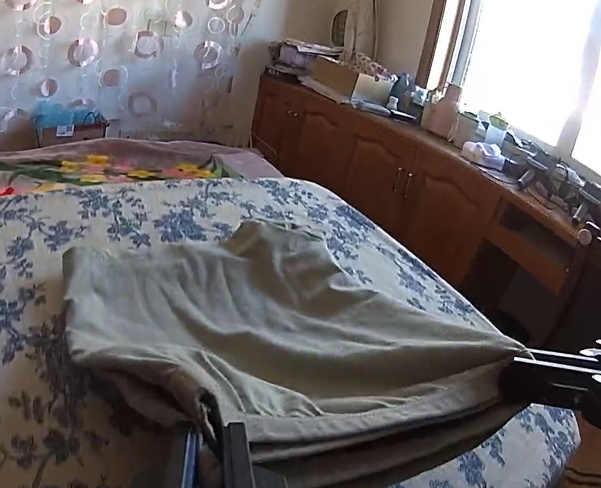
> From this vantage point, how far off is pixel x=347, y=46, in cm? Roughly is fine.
About 208 cm from the camera.
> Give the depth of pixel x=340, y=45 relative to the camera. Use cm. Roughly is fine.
I'd say 223 cm.
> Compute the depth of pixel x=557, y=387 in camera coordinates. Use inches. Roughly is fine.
About 6 in.
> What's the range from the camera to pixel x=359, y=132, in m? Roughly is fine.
Depth: 1.75 m.
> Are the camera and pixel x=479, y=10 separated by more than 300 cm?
no
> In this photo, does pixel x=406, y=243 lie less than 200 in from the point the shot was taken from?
yes
